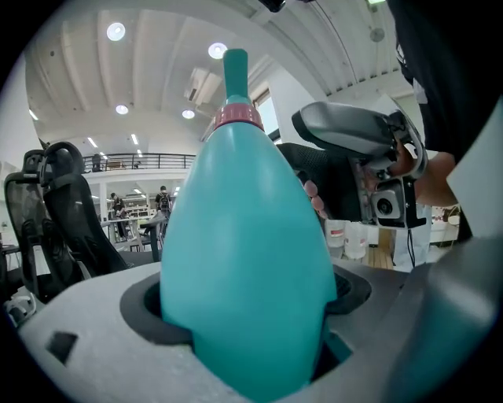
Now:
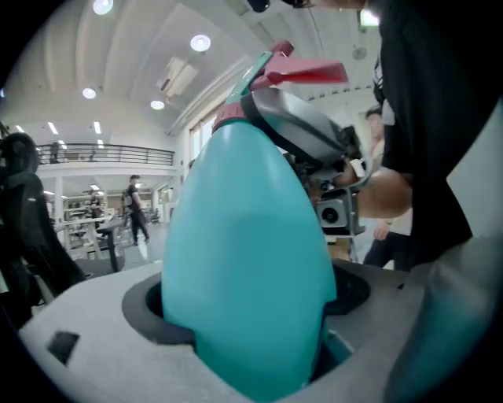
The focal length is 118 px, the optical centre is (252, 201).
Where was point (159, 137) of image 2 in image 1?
[194, 144]
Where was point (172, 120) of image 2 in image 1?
[205, 127]
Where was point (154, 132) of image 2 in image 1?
[190, 139]
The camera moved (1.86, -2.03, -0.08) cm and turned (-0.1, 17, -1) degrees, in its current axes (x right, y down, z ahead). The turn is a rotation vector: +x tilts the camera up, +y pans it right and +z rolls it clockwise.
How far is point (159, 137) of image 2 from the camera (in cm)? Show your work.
Same point in image 1: (194, 144)
Lens distortion: too large to triangulate
Estimated depth ≈ 440.9 cm
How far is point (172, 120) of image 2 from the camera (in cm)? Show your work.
Same point in image 1: (205, 127)
Lens distortion: too large to triangulate
Estimated depth ≈ 461.5 cm
